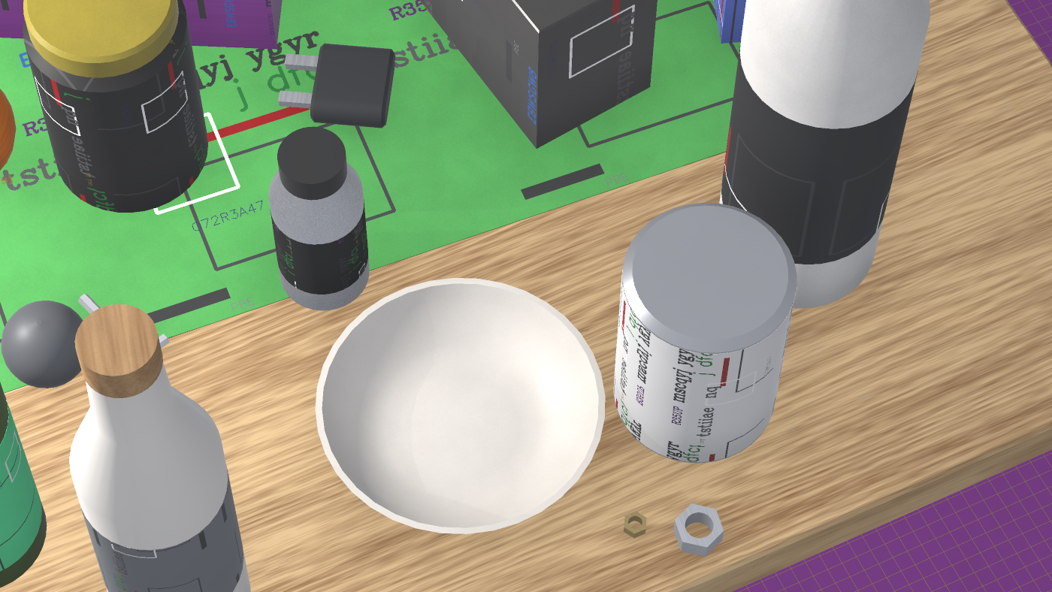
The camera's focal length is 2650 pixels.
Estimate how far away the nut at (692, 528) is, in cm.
113.6
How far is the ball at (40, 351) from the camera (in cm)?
118.8
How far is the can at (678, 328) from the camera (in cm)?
112.9
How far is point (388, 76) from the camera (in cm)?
128.5
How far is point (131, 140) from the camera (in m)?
1.204
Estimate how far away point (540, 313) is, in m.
1.208
